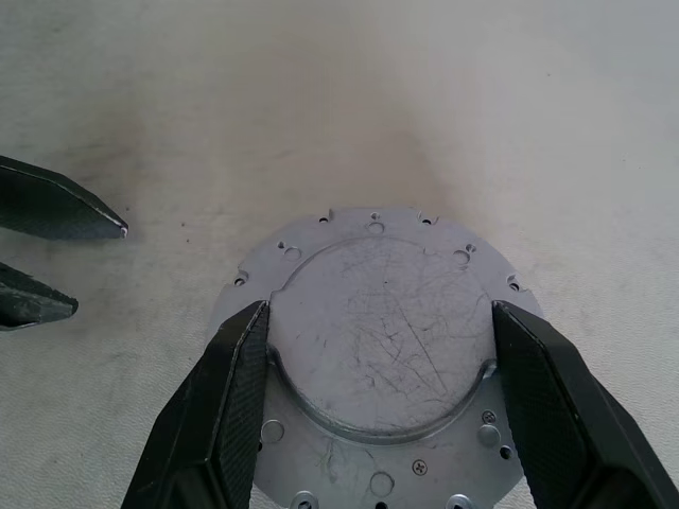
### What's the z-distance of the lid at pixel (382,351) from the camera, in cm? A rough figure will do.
About 10 cm.

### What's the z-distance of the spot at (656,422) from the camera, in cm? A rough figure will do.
About 12 cm.

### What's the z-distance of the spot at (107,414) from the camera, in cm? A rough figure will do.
About 12 cm.

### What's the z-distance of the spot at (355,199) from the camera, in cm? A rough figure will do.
About 17 cm.

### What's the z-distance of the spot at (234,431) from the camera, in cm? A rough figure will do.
About 7 cm.

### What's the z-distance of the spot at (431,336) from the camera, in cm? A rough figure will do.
About 10 cm.

